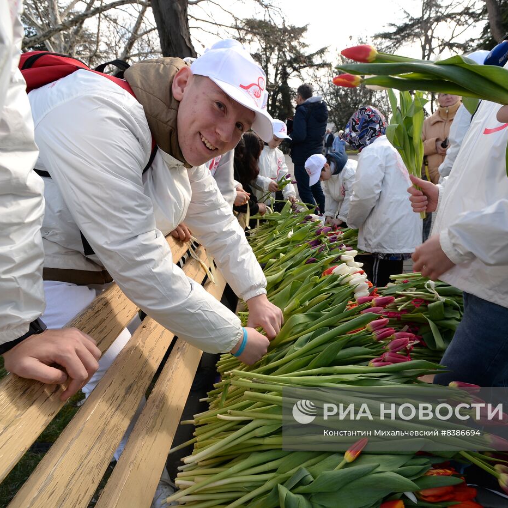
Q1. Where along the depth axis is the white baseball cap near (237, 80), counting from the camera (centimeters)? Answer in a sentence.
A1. Measured from the camera, the white baseball cap near (237, 80) is 106.5 cm away.

